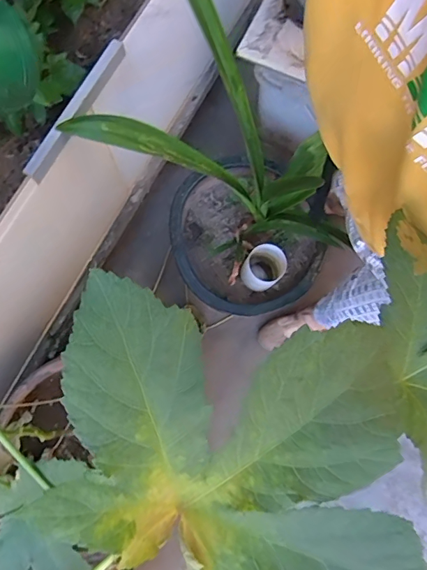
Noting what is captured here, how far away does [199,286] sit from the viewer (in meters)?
1.20

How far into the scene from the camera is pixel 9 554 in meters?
0.30

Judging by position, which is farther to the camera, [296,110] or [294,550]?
[296,110]

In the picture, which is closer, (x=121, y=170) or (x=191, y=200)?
(x=121, y=170)

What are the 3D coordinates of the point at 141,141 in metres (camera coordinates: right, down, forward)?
(-0.135, -0.269, 0.836)

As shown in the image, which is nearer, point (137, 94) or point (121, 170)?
point (137, 94)

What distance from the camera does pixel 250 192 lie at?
4.051 ft

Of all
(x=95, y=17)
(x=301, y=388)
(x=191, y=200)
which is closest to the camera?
(x=301, y=388)

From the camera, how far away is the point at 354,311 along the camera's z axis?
0.80m

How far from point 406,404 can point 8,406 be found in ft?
2.54

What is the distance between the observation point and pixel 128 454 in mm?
201

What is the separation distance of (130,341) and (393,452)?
0.14m

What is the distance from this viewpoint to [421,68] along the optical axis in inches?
9.65

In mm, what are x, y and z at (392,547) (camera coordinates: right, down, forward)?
(89, 130, 221)

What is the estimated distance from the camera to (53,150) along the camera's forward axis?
0.80m

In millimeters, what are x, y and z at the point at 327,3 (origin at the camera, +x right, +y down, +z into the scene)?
(71, -176, 279)

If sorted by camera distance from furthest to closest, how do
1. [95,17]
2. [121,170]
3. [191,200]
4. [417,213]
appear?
[191,200] → [121,170] → [95,17] → [417,213]

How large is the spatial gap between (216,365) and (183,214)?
444 mm

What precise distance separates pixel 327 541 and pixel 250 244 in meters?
1.00

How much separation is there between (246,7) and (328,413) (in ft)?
4.97

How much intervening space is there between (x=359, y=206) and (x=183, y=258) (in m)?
0.82

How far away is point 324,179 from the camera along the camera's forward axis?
647 millimetres

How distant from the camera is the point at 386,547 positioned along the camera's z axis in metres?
0.22
